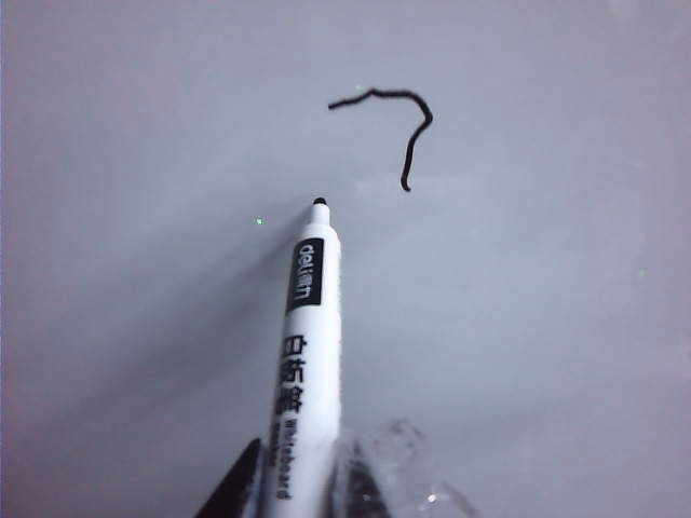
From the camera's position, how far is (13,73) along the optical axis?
0.18 meters

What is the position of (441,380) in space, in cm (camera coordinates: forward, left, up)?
(18.9, -3.4, -4.7)

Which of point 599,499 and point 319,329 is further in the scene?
point 599,499

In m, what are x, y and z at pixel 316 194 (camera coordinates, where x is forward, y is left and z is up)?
(0.172, 0.012, 0.022)

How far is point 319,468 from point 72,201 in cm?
16.2

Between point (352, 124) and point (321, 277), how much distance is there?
61 millimetres

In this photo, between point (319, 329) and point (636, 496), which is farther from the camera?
point (636, 496)

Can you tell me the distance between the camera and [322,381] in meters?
0.10

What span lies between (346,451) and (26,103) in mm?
178

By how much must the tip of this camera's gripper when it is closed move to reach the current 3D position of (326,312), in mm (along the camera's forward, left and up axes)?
(21, -3, 24)

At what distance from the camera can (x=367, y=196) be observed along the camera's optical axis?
0.551 feet

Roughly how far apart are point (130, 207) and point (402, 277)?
10.9cm

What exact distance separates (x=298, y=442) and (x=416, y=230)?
9.6 centimetres

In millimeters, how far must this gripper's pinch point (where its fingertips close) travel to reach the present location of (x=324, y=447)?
6

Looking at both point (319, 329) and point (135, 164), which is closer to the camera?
point (319, 329)

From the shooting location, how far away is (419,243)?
171 millimetres

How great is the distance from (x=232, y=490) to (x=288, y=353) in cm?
3.3

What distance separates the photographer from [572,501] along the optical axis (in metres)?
0.20

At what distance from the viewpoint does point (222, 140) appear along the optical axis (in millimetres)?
172

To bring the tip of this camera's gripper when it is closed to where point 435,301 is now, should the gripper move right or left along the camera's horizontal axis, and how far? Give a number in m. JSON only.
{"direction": "right", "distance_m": 0.039}

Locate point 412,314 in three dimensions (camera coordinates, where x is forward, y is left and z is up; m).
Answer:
(0.181, -0.023, -0.021)

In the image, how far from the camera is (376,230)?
171 millimetres

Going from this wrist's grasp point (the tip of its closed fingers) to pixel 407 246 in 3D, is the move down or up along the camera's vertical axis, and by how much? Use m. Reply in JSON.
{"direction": "up", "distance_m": 0.041}

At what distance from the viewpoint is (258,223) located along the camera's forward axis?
0.601 ft

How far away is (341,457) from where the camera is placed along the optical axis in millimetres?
90
